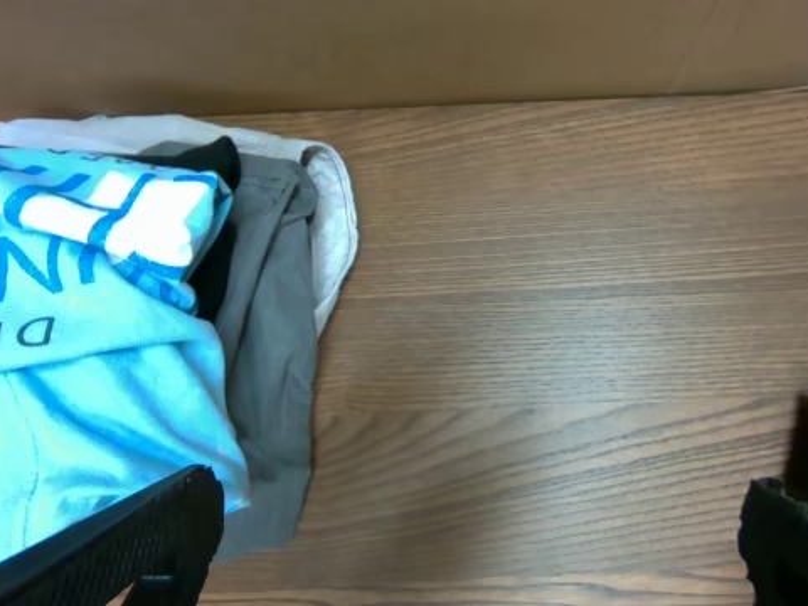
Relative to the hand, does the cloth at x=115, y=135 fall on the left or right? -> left
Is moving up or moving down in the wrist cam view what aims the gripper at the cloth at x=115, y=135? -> up
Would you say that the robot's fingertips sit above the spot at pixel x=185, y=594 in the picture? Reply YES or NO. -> YES
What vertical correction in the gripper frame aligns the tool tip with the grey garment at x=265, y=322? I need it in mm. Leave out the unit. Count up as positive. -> -87
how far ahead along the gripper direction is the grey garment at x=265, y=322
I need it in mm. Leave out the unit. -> 230
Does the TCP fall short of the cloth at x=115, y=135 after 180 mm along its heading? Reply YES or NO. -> YES
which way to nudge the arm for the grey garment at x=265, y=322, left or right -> left
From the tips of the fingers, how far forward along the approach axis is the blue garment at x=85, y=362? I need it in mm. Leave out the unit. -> 131
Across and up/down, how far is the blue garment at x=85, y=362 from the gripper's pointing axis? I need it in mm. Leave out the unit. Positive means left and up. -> [+175, -55]
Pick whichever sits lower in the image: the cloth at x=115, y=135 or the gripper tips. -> the gripper tips
